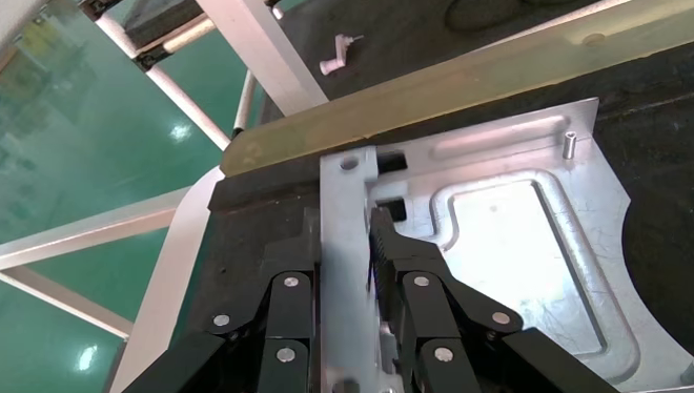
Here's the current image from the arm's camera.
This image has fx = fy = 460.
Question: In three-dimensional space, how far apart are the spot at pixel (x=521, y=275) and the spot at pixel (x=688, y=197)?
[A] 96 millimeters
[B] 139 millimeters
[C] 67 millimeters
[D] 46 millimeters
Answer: C

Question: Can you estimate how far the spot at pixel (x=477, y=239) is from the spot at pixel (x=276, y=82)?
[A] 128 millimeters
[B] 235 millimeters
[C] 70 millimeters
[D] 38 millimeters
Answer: B

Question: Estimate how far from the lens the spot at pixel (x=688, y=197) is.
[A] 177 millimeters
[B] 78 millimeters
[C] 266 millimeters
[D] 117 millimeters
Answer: A

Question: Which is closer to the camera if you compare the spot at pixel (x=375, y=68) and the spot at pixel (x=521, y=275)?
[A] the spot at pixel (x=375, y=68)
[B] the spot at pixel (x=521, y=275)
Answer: B

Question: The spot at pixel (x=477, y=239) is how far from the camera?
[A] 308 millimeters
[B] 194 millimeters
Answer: B

